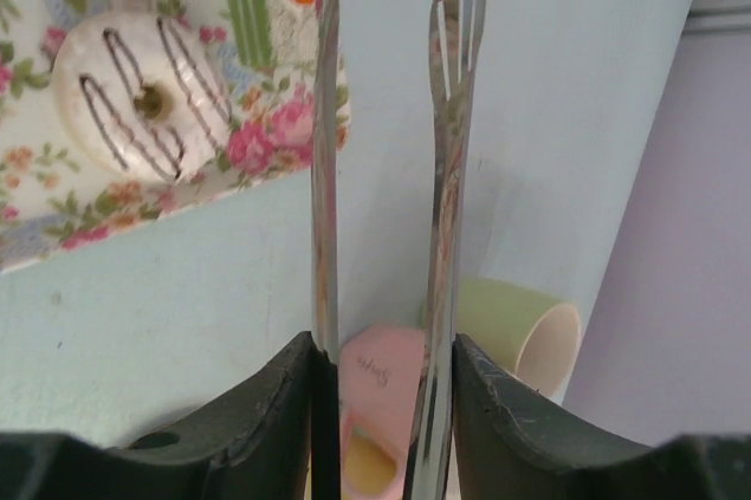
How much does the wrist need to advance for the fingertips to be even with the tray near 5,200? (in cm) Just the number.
7.8

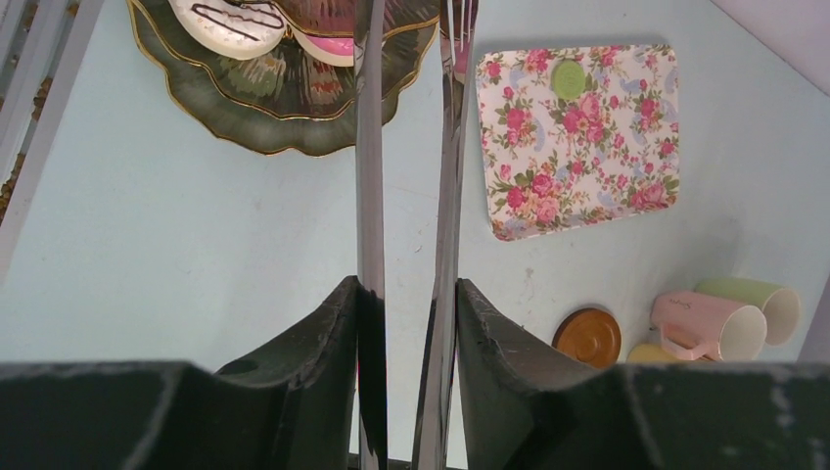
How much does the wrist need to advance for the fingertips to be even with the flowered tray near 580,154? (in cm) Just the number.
33.4

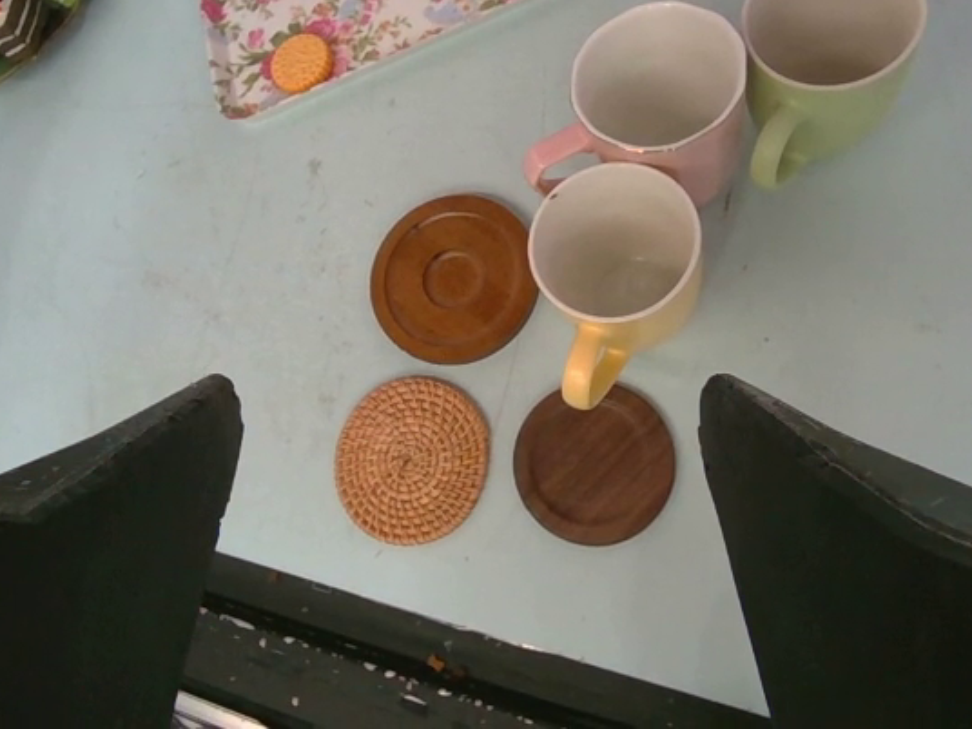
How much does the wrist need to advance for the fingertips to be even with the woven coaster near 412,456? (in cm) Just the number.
14.1

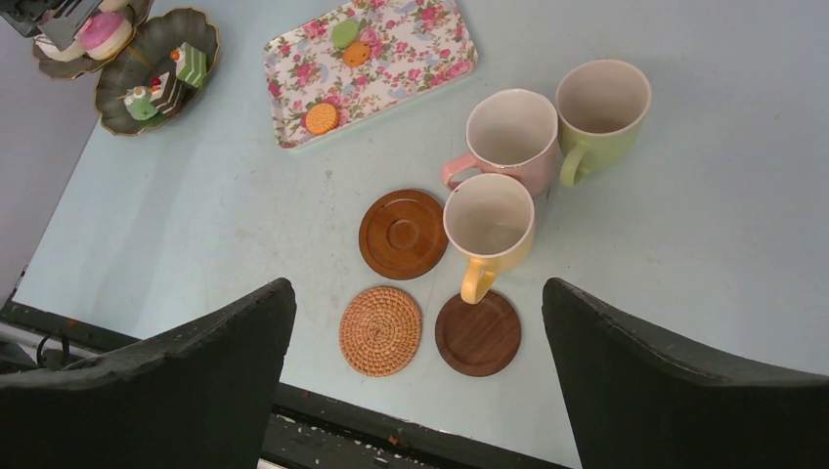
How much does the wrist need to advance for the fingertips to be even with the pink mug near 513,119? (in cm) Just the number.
27.0

